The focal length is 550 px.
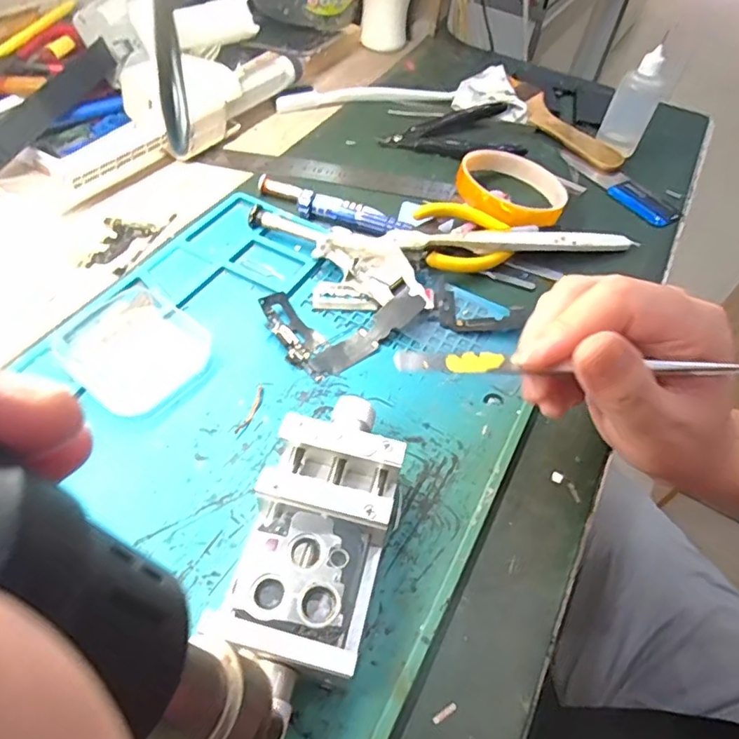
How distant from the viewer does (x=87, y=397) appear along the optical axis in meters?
0.274

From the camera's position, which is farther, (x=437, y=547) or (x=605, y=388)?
(x=437, y=547)

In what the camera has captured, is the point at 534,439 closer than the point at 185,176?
Yes

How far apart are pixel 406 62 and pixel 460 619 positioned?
530mm

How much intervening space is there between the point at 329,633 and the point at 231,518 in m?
0.074

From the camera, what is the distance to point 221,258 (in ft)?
1.158

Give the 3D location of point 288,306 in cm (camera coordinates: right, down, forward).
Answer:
(-4.8, -3.8, 33.0)

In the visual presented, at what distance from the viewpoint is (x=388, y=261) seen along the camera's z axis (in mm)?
347

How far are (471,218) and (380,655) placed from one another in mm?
285

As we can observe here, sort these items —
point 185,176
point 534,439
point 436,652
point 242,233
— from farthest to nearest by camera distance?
1. point 185,176
2. point 242,233
3. point 534,439
4. point 436,652

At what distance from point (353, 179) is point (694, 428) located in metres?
0.306

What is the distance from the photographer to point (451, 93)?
1.676ft

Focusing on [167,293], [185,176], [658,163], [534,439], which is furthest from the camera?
[658,163]

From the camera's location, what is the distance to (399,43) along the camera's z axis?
58.9cm

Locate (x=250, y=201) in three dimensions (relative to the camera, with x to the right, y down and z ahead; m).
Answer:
(-0.084, -0.119, 0.392)

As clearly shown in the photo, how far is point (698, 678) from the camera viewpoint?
438 mm

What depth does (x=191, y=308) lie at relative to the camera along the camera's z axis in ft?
1.062

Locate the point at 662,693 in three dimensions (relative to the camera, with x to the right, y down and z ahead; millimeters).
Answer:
(233, 257, 438)

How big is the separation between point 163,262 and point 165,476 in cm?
14.9

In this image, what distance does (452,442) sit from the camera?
28.6cm

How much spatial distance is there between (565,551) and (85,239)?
1.125 ft

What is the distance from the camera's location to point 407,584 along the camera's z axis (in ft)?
0.787

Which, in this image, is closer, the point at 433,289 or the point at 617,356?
the point at 617,356
